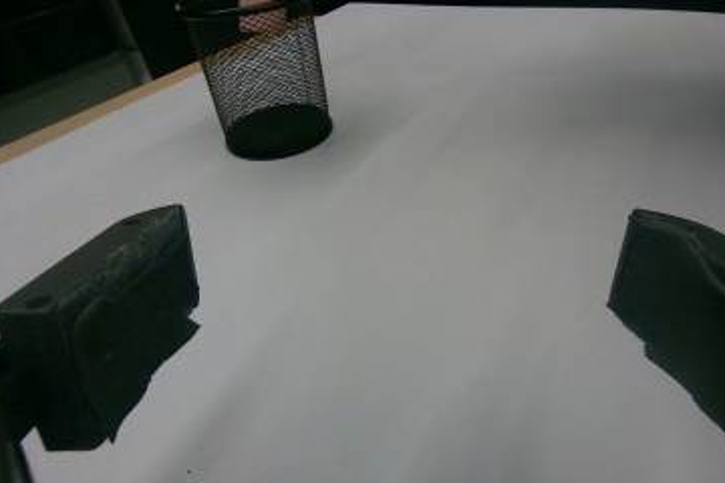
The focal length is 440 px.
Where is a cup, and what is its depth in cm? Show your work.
Position in the image: (252, 39)
Edges: (208, 83), (319, 64)
Span in pixels = √((319 − 208)² + (83 − 64)²) = 113 px
Actual span ≈ 7.5 cm
Depth = focal length × actual span ÷ span in pixels = 440 × 7.5 ÷ 113 = 29.2 cm
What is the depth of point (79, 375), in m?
0.062
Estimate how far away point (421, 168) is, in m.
0.286
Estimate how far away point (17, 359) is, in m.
0.060
